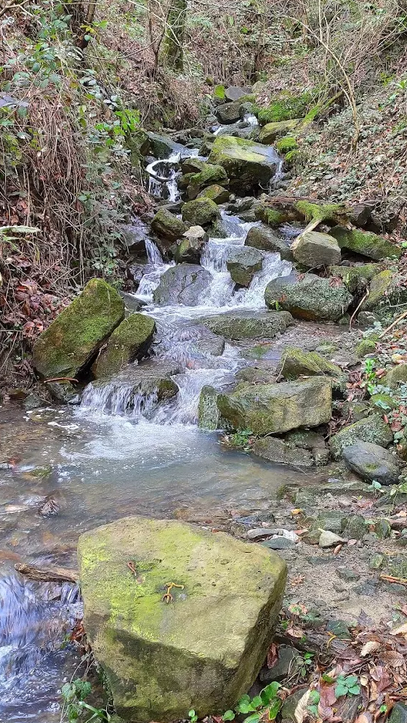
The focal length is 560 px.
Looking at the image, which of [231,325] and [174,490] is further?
[231,325]

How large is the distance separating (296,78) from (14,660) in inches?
607

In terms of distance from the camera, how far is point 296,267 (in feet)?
30.1

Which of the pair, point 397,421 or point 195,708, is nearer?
point 195,708

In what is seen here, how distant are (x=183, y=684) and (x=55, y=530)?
2099mm

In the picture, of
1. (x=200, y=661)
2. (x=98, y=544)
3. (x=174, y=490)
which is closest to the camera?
(x=200, y=661)

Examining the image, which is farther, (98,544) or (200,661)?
(98,544)

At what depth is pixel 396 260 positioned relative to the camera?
27.9 feet

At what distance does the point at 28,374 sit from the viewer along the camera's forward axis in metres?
6.68

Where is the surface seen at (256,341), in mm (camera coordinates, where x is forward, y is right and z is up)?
(7931, 753, 288)

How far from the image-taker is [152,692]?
8.82 feet

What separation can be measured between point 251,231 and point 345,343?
340 cm

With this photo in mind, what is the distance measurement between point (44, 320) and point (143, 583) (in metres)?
4.46

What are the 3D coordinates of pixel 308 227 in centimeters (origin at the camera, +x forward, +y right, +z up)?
(955, 183, 234)

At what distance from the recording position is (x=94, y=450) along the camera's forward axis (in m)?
5.76

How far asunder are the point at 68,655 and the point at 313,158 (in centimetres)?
1057

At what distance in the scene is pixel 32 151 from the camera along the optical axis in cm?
676

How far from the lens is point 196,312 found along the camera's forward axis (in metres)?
8.86

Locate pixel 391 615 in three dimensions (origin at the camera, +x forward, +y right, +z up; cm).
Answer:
(297, 98, -132)

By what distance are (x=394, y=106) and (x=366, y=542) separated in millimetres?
9313

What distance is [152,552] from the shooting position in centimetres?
304

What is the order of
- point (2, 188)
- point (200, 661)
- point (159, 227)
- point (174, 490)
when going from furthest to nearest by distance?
point (159, 227) → point (2, 188) → point (174, 490) → point (200, 661)

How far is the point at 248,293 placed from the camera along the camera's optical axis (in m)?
9.27
